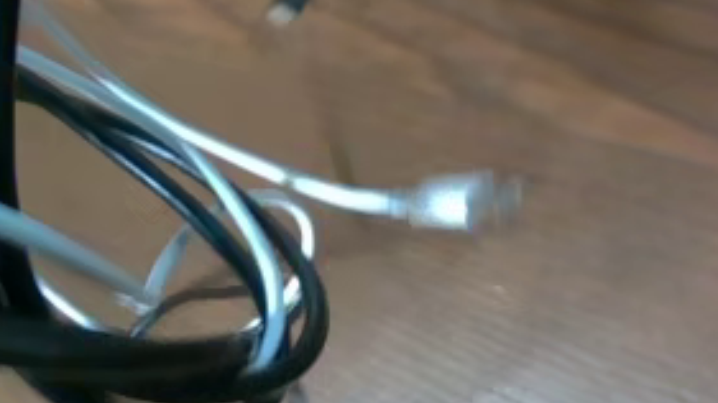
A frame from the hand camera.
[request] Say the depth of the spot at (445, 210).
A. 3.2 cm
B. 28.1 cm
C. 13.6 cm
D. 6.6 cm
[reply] B
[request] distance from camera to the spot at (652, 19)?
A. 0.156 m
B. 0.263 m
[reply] B
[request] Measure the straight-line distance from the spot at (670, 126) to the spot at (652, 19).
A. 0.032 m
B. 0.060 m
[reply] A
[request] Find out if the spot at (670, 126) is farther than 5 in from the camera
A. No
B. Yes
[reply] B
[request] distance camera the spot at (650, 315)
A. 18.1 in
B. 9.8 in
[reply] B
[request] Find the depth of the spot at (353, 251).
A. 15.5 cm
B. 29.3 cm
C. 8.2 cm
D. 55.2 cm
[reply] B
